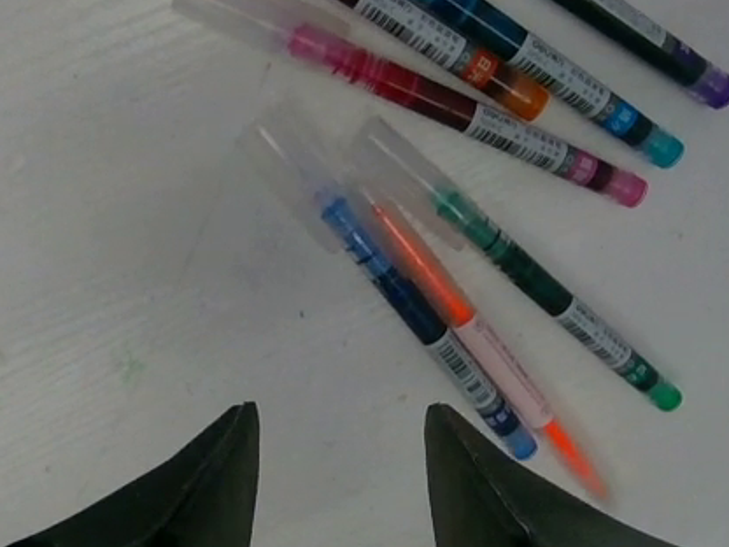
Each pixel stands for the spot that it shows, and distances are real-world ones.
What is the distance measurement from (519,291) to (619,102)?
62 mm

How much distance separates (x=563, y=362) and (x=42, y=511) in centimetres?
18.0

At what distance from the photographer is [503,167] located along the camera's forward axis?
0.203m

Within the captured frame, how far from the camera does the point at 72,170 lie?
0.187 m

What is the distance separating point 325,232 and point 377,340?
1.56 inches

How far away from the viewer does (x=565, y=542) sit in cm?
7.6

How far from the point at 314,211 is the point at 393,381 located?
0.063m

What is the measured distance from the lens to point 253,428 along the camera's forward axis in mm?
135

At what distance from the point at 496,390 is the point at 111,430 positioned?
0.125m

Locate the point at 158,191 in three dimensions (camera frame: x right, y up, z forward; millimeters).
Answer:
(-58, 23, 192)

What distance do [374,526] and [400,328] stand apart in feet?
0.254

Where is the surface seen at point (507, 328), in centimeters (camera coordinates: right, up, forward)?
(4.5, -1.8, 22.1)

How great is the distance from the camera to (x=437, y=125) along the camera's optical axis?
0.644 feet

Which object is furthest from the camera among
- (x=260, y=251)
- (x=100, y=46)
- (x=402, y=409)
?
(x=402, y=409)

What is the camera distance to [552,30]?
19.1cm

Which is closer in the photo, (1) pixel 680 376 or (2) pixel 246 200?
(2) pixel 246 200

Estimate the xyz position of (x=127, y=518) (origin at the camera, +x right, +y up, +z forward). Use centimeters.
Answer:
(-2.9, -3.0, 8.3)

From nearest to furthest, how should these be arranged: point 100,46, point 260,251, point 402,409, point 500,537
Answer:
point 500,537 → point 100,46 → point 260,251 → point 402,409

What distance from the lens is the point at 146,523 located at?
8.1 centimetres

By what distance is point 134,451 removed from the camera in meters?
0.219

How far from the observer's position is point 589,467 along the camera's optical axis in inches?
9.63

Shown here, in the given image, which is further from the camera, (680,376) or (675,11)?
(680,376)

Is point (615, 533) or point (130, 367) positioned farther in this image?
point (130, 367)
